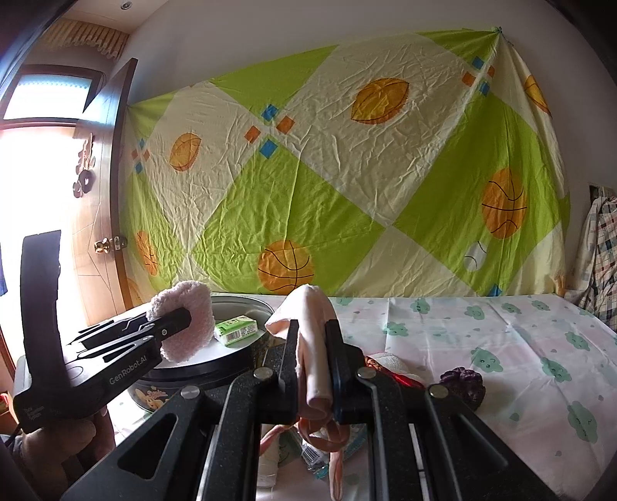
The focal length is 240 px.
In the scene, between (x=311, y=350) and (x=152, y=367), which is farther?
(x=152, y=367)

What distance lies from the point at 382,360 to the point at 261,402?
0.728 feet

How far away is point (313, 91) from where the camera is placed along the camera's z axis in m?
0.45

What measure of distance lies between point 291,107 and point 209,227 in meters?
0.38

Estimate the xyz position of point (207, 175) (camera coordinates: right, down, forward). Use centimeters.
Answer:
(-28.6, -24.9, 57.4)

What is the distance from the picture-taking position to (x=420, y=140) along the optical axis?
16.36 inches

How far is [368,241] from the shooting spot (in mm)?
508

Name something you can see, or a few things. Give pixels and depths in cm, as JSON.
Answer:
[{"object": "cloud-print tablecloth", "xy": [501, 339], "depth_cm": 27.2}, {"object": "knobbly dark purple scrunchie", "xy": [462, 383], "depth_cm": 18.0}, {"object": "folded peach-pink soft cloth", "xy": [310, 347], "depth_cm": 9.7}]

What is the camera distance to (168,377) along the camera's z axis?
186 mm

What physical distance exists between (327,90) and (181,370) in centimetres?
59.2

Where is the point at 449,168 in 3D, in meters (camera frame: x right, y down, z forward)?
(0.297, -0.207, 0.415)

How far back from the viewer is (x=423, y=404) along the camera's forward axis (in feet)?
0.21

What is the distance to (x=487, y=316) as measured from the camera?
35.4cm

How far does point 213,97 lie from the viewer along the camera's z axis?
52.1cm

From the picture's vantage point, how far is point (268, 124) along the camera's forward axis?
1.629 ft

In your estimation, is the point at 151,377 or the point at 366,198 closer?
the point at 151,377

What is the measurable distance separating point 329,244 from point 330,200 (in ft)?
0.32

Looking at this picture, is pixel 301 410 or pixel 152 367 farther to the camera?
pixel 152 367
